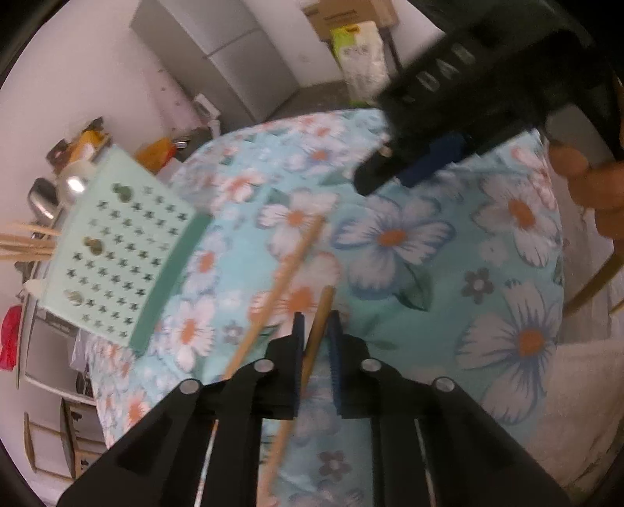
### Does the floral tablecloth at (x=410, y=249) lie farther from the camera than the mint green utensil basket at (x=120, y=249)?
No

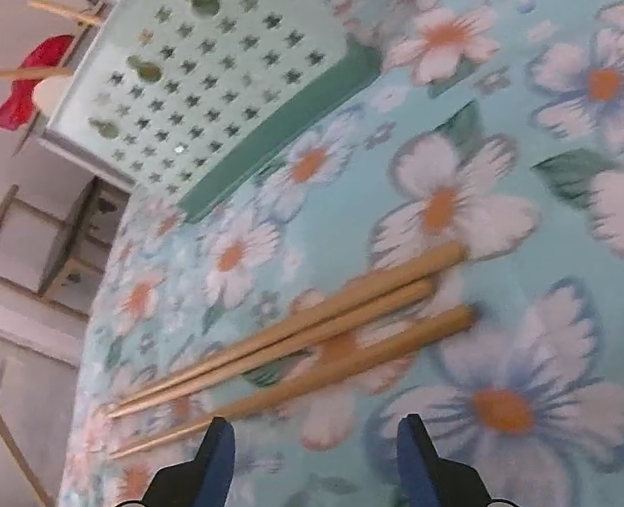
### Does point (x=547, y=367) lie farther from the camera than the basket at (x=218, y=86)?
No

